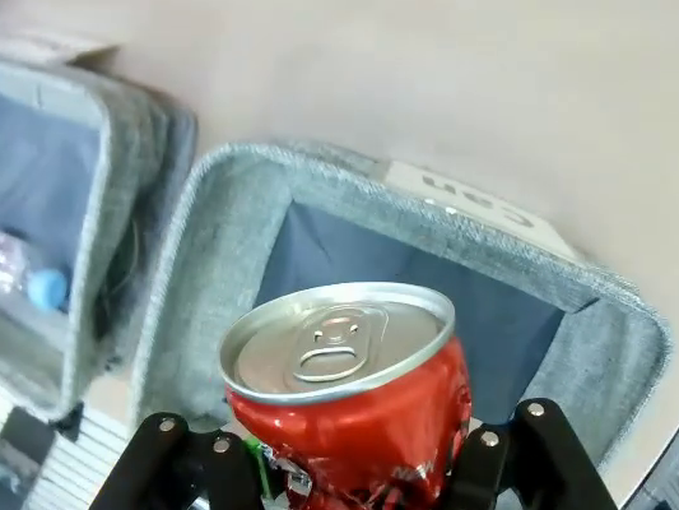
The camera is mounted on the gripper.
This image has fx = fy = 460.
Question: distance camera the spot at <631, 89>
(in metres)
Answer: 0.264 metres.

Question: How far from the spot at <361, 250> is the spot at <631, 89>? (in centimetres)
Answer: 22.4 centimetres.

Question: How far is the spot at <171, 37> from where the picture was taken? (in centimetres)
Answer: 29.4 centimetres.

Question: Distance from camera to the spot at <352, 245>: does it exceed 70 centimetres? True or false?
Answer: False.

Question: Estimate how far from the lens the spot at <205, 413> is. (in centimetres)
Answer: 32.2 centimetres.

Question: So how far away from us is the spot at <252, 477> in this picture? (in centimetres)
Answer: 9.2 centimetres.

